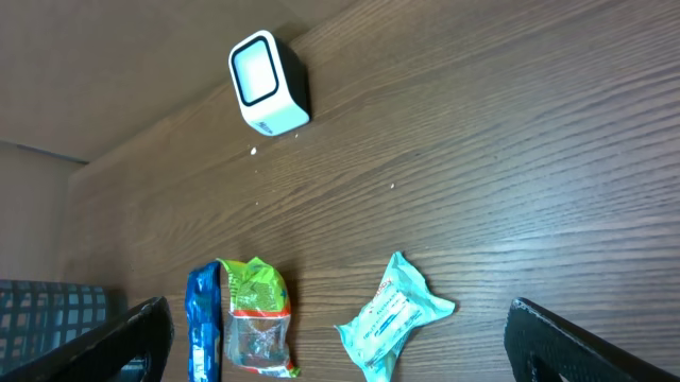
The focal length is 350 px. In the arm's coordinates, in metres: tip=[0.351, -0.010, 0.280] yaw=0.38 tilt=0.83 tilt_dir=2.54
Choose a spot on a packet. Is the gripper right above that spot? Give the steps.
Packet: at (402, 308)
Going straight down, the gripper lands at: (493, 284)
Offset right in the image ≈ -0.081 m
Offset up in the image ≈ -0.024 m
Image right, in the arm's axes = (cos(yaw), sin(yaw)) = (cos(0.38), sin(0.38)) = (0.929, 0.371)
Image up, in the arm's axes = (-sin(yaw), cos(yaw)) = (-0.371, 0.929)
Move = offset right × image right + offset up × image up = -0.081 × (0.929, 0.371) + (-0.024) × (-0.371, 0.929) = (-0.066, -0.052) m
Goal = tip + move = (0.351, -0.010) + (-0.066, -0.052) = (0.285, -0.062) m
Length of the move = √((-0.066)² + (-0.052)²) = 0.084 m
Lined up (within 0.02 m)? 0.084 ≥ 0.02, so no
